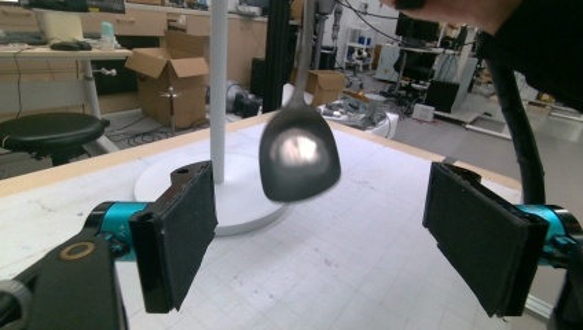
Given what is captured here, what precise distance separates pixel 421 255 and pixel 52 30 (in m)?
1.804

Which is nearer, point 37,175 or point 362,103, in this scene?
point 37,175

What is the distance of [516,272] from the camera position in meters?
0.065

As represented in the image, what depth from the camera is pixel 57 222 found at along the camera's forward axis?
0.325m

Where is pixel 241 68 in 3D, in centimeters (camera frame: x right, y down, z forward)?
(-58.7, -113.0, 347.5)

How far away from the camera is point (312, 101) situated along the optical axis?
2.762 metres

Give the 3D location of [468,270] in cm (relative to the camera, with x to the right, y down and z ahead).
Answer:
(4.8, 2.9, 8.1)

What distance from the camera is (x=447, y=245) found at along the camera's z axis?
0.299 feet

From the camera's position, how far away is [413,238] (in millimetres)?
362

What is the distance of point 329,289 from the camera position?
281 millimetres

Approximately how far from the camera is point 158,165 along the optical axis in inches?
17.38

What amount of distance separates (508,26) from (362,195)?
0.875 feet

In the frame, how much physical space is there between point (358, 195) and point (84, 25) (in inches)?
99.94

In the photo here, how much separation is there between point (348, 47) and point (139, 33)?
3599mm

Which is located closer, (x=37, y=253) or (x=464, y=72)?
(x=37, y=253)

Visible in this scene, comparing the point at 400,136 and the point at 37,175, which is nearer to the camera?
the point at 37,175

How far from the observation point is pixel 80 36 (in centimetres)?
149.3

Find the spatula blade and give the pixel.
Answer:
(299, 156)
